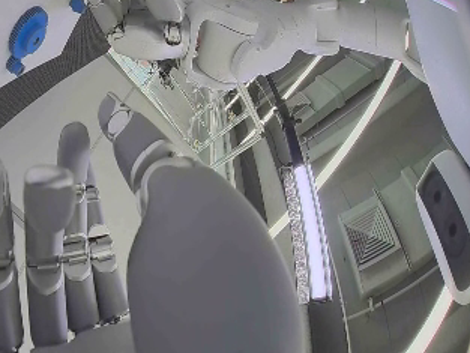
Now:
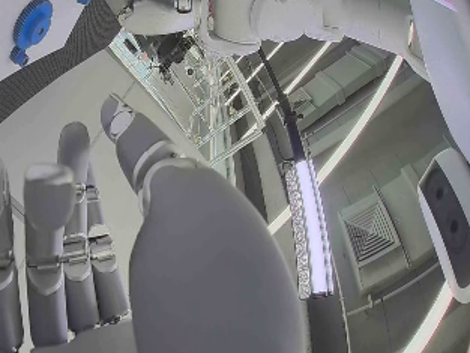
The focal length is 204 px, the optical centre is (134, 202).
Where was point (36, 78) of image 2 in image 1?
[33, 86]
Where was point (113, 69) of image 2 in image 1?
[112, 75]
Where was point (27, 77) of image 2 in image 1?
[24, 85]
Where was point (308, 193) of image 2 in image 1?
[307, 197]
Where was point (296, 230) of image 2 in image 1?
[295, 235]
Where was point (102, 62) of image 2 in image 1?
[101, 67]
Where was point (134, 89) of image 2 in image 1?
[133, 94]
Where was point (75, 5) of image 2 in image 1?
[71, 13]
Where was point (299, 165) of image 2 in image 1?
[298, 170]
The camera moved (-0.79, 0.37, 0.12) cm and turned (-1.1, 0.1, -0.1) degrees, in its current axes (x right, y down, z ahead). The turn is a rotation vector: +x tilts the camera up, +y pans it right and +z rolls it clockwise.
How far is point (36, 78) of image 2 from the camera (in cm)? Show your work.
Same point in image 1: (33, 86)
Lens distortion: too large to triangulate
Depth by eye ≈ 38.6 cm
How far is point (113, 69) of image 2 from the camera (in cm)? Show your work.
Same point in image 1: (112, 75)
Lens distortion: too large to triangulate
Depth by eye ≈ 125.1 cm
